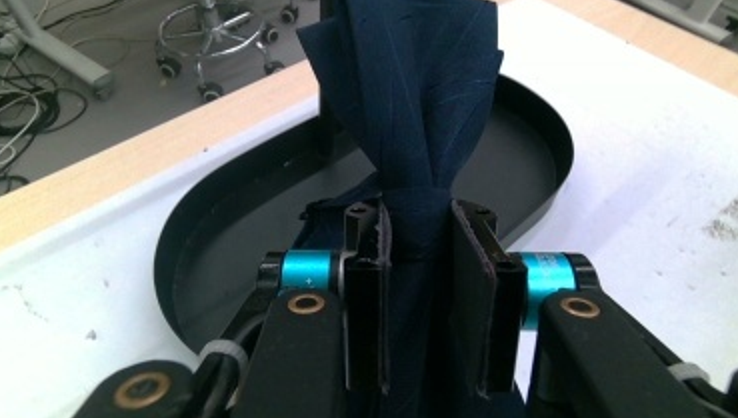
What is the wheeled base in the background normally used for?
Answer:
It supports a chair or stool and lets it roll across the floor.
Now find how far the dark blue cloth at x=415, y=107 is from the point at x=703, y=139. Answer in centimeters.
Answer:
Around 37.8 cm.
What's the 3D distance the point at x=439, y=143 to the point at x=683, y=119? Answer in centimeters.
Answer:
Around 38.3 cm.
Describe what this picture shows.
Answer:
A black robotic gripper is around a bunched dark blue fabric item, with a black oval tray behind it on a white surface and a wheeled chair base and cables on the floor beyond.
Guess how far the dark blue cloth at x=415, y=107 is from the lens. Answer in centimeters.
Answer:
Around 8.6 cm.
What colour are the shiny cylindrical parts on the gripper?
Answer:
Bright turquoise blue.
